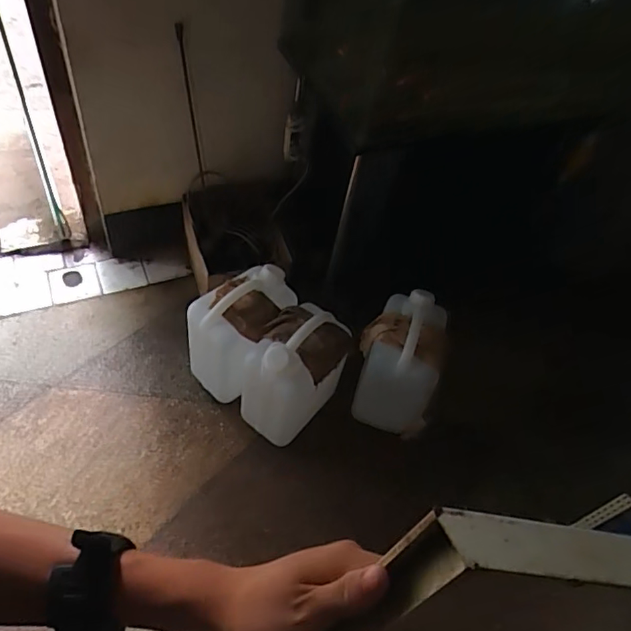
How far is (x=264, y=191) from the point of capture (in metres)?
1.831

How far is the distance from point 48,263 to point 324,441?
116.3 cm

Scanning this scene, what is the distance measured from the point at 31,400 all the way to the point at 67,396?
0.311 ft

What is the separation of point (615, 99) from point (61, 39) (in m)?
1.594

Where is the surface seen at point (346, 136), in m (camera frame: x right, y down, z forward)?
(0.083, -0.479, 1.432)

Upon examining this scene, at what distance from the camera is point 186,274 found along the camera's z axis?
199.1 cm

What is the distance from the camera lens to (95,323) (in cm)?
179.0

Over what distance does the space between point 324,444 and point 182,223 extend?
0.906 m

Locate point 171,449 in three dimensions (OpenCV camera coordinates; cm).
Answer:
(-41.8, 38.9, 155.1)

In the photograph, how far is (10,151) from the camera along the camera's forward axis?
2321mm

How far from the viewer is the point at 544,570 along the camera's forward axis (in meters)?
0.229

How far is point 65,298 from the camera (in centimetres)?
185.2

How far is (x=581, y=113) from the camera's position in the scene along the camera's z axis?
62.78 inches

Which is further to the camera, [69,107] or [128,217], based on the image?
[128,217]

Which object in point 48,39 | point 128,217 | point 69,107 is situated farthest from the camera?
point 128,217

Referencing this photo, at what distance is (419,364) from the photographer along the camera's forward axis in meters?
1.433

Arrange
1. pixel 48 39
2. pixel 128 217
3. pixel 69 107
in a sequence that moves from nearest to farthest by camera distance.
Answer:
pixel 48 39
pixel 69 107
pixel 128 217

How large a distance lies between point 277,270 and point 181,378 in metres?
0.476

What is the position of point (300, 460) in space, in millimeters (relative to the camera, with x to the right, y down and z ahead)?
(-44, 426, 1567)

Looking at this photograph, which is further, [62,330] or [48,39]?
[62,330]

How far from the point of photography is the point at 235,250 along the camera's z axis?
1862 mm

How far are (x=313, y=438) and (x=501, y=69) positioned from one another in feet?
3.688

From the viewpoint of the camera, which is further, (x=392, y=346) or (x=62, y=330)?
(x=62, y=330)
